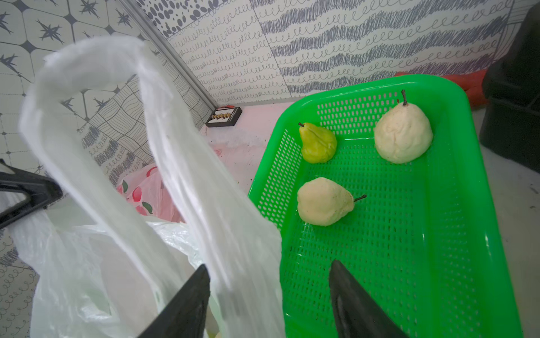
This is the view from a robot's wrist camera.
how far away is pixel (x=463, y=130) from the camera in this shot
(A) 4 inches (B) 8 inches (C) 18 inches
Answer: B
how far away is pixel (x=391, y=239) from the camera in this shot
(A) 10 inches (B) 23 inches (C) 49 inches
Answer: A
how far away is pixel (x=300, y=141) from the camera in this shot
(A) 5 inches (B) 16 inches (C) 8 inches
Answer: B
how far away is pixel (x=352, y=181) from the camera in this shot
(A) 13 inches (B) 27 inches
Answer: A
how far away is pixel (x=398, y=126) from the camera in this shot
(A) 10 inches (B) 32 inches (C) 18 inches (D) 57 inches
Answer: A
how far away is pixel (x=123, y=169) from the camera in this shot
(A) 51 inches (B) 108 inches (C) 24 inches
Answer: C
